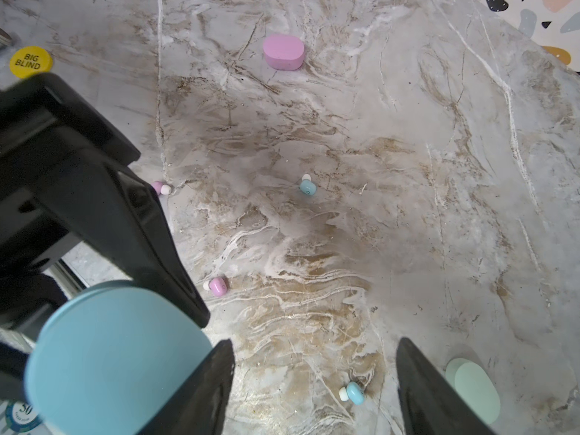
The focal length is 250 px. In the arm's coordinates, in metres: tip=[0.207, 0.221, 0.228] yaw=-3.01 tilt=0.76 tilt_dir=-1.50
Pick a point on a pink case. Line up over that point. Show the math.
Pink case: at (284, 49)
Going straight down, the gripper lands at: (306, 311)
Error right in the picture ≈ -0.038 m
Error up in the picture ≈ 0.330 m
Picture right, in the arm's axes = (cos(yaw), sin(yaw)) = (cos(-3.01), sin(-3.01)) = (-0.991, -0.131)
Picture up, in the arm's axes = (-sin(yaw), cos(yaw)) = (0.131, -0.991)
Move = error right · picture right + error up · picture up = -0.038 · (-0.991, -0.131) + 0.330 · (0.131, -0.991) = (0.081, -0.322) m
Target = tip + move = (0.207, 0.221) + (0.081, -0.322) = (0.288, -0.101) m
Distance to move = √(0.081² + (-0.322)²) = 0.332 m
Already lined up (within 0.02 m)? 0.332 ≥ 0.02, so no
